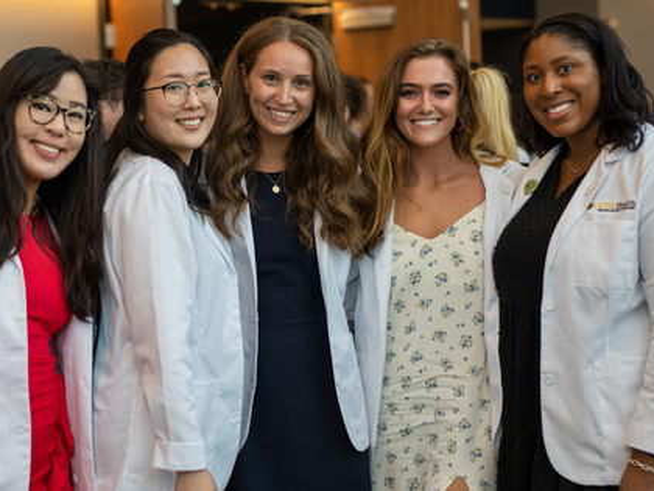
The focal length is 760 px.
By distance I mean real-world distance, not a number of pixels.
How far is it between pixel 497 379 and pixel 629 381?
0.41 metres

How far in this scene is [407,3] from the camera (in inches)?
225

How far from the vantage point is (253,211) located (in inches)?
87.6

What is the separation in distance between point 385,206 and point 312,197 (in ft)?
0.77

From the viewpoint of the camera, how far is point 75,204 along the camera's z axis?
6.20 feet

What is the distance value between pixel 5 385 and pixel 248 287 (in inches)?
28.0

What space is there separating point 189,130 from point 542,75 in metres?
0.96

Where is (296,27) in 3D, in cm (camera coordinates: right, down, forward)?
(-9, -65, 226)

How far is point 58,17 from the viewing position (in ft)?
14.8

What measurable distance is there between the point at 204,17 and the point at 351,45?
1.23m

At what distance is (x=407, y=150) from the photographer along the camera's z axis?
246cm

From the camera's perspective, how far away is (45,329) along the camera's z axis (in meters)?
1.84

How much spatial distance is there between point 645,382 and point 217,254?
1.10 m

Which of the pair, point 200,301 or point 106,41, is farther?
point 106,41

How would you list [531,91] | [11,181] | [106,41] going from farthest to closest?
[106,41], [531,91], [11,181]

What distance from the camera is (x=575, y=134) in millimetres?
2116

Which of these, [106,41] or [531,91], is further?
[106,41]

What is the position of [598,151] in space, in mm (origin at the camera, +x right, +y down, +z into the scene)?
(722, -249, 2060)

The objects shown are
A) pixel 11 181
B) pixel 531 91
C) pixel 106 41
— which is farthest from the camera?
pixel 106 41

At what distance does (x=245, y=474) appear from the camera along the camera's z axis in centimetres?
217

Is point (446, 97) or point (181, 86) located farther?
point (446, 97)

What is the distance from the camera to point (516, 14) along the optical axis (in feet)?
22.9

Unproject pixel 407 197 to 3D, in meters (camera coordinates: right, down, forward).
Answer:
(0.25, -0.15, 2.43)
